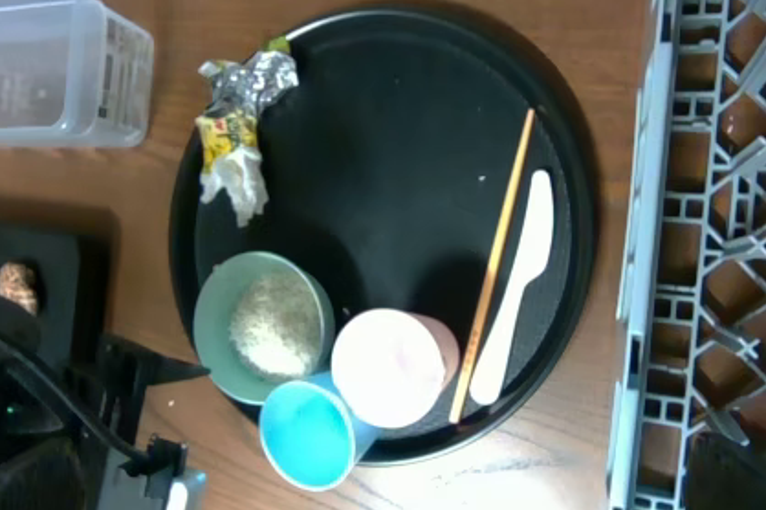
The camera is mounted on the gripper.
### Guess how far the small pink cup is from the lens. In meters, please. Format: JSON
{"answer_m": 0.386}

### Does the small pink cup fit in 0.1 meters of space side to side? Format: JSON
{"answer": true}

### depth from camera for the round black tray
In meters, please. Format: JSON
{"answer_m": 0.479}

